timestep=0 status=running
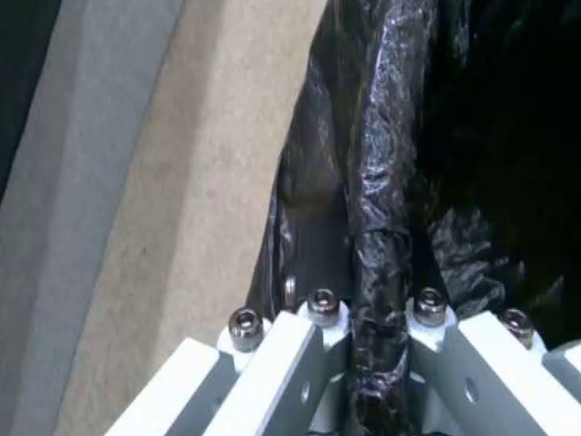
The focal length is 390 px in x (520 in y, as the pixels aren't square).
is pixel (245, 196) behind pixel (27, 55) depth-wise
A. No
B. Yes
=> B. Yes
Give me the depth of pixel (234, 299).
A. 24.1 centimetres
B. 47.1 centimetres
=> B. 47.1 centimetres
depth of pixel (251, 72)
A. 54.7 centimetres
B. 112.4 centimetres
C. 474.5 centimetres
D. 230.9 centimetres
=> A. 54.7 centimetres
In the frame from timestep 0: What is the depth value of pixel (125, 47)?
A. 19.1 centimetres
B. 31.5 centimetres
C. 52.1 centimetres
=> C. 52.1 centimetres
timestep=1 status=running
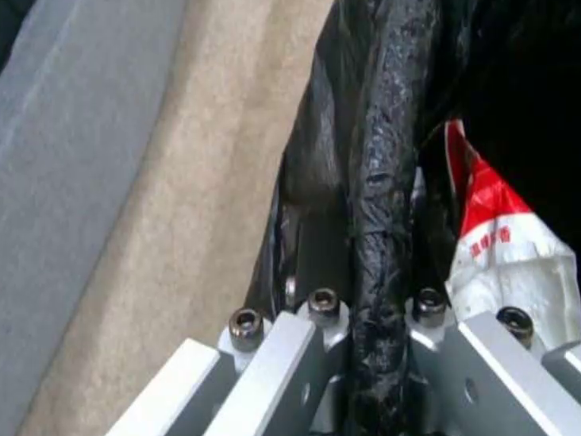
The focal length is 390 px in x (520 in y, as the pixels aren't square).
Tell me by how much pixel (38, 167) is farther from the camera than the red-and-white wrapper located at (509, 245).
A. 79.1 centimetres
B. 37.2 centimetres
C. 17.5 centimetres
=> C. 17.5 centimetres
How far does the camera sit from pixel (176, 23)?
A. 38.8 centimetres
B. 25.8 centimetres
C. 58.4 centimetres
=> C. 58.4 centimetres
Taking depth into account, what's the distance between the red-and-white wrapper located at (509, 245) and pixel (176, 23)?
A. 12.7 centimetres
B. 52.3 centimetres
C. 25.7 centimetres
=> B. 52.3 centimetres
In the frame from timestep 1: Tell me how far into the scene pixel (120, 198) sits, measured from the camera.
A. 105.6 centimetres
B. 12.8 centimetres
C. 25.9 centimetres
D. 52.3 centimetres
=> D. 52.3 centimetres
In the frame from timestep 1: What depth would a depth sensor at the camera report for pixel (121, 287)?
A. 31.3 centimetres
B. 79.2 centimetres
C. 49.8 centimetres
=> C. 49.8 centimetres
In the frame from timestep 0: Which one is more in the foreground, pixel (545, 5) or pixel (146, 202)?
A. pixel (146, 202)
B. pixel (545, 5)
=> B. pixel (545, 5)
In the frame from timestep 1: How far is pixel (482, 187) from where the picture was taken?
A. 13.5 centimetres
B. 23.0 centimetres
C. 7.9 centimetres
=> B. 23.0 centimetres
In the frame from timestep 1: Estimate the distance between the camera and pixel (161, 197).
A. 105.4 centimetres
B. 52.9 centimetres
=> B. 52.9 centimetres
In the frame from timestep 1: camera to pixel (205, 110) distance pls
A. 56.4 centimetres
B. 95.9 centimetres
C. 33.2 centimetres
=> A. 56.4 centimetres
